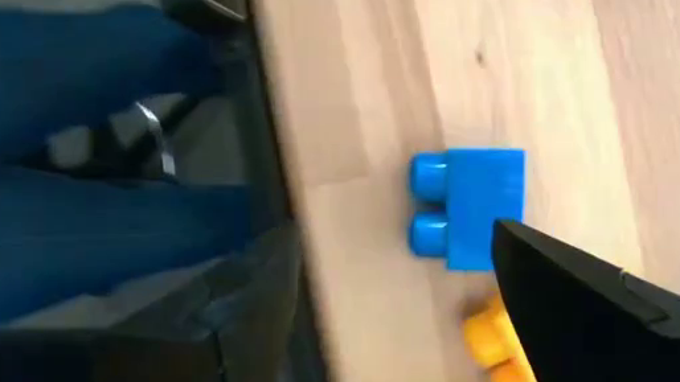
Please report the distance between the lens and the yellow block @ (496, 341). Roughly is fine. Answer in a sentence.
The yellow block @ (496, 341) sits about 221 mm away.
teleop check: sideways distance from claw to the yellow block @ (496, 341)? Roughly is fine. Tell me briefly.
Maybe 60 mm to the right.
how far the blue block @ (467, 206) from gripper fingers
Roughly is fine. Answer in a sentence.
I estimate 118 mm.
Looking at this wrist-camera photo, should the end effector go up or down to be pointed right at the yellow block @ (496, 341)? Tell me briefly.
Down from the camera's view.
